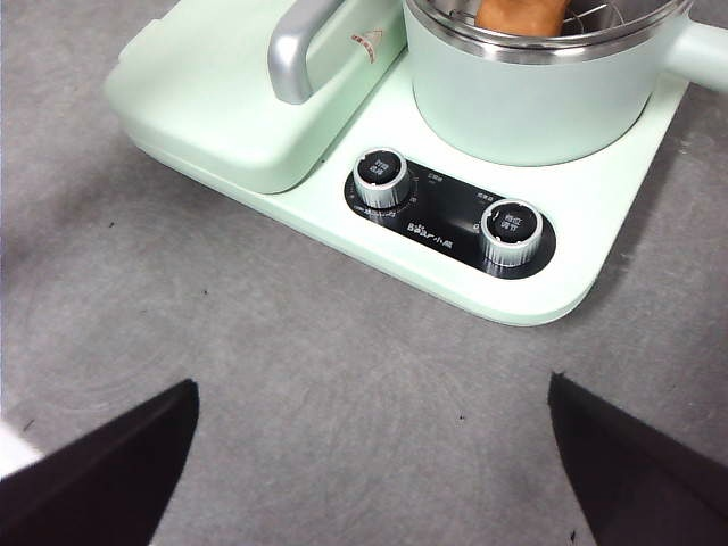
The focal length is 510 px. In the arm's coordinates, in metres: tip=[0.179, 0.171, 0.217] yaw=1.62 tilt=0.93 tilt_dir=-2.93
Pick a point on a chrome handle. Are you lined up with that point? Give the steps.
Chrome handle: pixel (294, 33)
Where the gripper would land if lowered vertically: (446, 503)
Gap right in the picture ≈ -0.061 m
Gap up in the picture ≈ 0.233 m
Picture right, in the arm's axes = (cos(yaw), sin(yaw)) = (cos(1.62), sin(1.62)) = (-0.049, 0.999)
Picture up, in the arm's axes = (-sin(yaw), cos(yaw)) = (-0.999, -0.049)
Move = gap right × picture right + gap up × picture up = -0.061 × (-0.049, 0.999) + 0.233 × (-0.999, -0.049) = (-0.230, -0.072) m
New position = tip + move = (0.179, 0.171) + (-0.230, -0.072) = (-0.051, 0.099) m
Length of the move = √((-0.230)² + (-0.072)²) = 0.241 m
Lined up (within 0.02 m)? 0.241 ≥ 0.02, so no
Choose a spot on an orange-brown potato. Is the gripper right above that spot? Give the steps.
Orange-brown potato: pixel (527, 17)
Where the gripper would land if lowered vertically: (446, 503)
Gap right in the picture ≈ 0.069 m
Gap up in the picture ≈ 0.223 m
Picture right, in the arm's axes = (cos(yaw), sin(yaw)) = (cos(1.62), sin(1.62)) = (-0.049, 0.999)
Picture up, in the arm's axes = (-sin(yaw), cos(yaw)) = (-0.999, -0.049)
Move = gap right × picture right + gap up × picture up = 0.069 × (-0.049, 0.999) + 0.223 × (-0.999, -0.049) = (-0.226, 0.058) m
New position = tip + move = (0.179, 0.171) + (-0.226, 0.058) = (-0.047, 0.229) m
Length of the move = √((-0.226)² + 0.058²) = 0.233 m
Lined up (within 0.02 m)? 0.233 ≥ 0.02, so no
